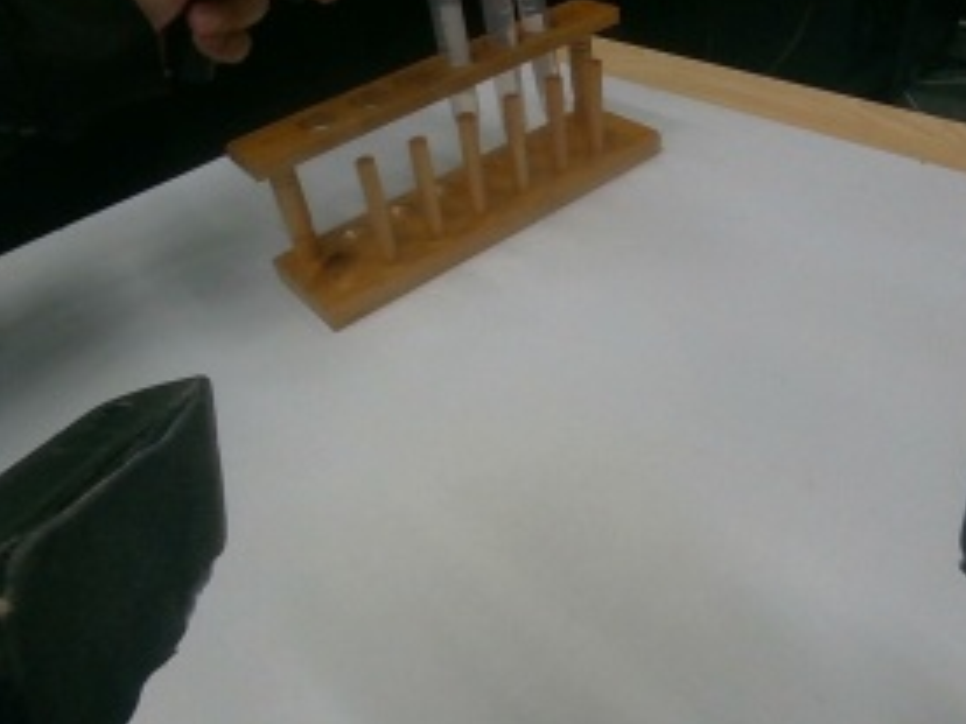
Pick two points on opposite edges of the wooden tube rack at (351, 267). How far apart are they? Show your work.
Real size ≈ 20.1 cm
Edge pixels: (288, 233), (600, 99)
Size in the image = √((600 - 288)² + (233 - 99)²) = 340 px
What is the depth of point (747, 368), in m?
0.335
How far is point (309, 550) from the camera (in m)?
0.292
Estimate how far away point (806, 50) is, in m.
1.509
